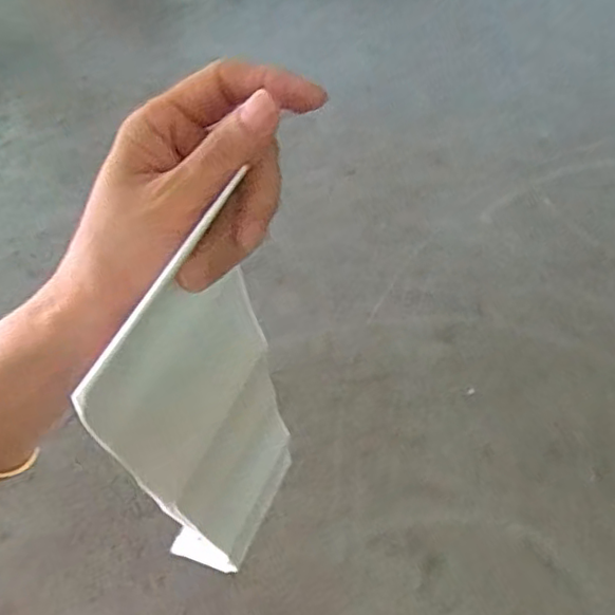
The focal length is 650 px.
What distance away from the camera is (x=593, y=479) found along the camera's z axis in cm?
145.8

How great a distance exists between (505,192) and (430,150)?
288 mm

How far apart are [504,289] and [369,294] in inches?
14.83

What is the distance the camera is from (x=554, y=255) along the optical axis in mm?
1878

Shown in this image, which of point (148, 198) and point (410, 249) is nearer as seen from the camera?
point (148, 198)

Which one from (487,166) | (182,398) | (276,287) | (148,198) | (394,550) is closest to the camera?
(148,198)

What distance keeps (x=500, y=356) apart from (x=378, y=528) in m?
0.547

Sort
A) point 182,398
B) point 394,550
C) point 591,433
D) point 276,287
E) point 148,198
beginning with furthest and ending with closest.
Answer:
point 276,287, point 591,433, point 394,550, point 182,398, point 148,198

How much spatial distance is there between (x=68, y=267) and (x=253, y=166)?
0.283 ft

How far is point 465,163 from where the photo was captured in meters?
2.098

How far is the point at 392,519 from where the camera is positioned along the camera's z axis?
4.617 feet

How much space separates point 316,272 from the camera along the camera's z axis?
1.825m

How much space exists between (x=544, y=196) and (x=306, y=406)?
1.022m

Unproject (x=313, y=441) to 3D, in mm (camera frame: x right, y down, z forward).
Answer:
(14, 314, 1521)

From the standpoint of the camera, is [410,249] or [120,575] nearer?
[120,575]

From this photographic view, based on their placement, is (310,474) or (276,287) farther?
(276,287)

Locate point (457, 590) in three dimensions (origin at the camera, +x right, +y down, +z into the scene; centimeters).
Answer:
(30.3, 57.3, 131.5)

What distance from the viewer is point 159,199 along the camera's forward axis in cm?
24.6

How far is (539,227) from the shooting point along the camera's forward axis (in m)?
1.935

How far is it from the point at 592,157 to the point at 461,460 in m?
1.173

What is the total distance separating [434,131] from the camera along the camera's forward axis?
2.172 metres

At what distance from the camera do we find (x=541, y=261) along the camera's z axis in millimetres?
1871

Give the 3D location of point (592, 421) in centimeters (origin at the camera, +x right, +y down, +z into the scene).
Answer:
(67.4, 26.9, 153.5)
